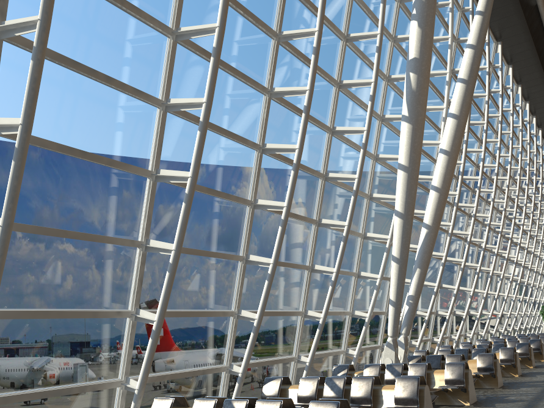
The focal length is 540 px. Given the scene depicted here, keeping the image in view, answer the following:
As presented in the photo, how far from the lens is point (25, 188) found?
6943 millimetres

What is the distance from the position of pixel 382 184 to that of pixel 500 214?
54.5 ft

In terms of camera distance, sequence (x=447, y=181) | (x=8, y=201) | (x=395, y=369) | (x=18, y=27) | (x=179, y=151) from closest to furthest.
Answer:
1. (x=8, y=201)
2. (x=18, y=27)
3. (x=179, y=151)
4. (x=395, y=369)
5. (x=447, y=181)

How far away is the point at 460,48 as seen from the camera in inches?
828

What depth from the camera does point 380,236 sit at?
1501 centimetres

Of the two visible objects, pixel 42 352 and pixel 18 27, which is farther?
pixel 42 352

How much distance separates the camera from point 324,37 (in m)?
12.8

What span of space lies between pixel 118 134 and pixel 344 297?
8.70 metres

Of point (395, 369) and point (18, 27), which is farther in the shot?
point (395, 369)

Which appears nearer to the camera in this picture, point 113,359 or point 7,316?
point 7,316

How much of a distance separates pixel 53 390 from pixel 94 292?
1490 millimetres

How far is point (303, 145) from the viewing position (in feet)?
34.3

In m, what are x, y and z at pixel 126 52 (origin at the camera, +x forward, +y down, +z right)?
(8.19, -2.18, -2.12)

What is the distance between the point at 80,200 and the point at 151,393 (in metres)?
3.56

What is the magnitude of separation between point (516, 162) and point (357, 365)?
21.1 metres

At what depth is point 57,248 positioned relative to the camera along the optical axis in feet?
24.1

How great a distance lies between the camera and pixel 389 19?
15683mm

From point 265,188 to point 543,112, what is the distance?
28386mm

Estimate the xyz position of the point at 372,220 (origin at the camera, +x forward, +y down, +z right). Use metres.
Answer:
(15.89, 0.48, 2.96)

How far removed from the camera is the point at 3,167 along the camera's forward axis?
670cm

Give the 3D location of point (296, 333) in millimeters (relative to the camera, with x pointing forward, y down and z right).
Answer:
(12764, 3131, 593)

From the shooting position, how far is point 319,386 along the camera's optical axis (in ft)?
31.7

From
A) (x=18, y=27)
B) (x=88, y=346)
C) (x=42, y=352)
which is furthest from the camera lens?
(x=88, y=346)
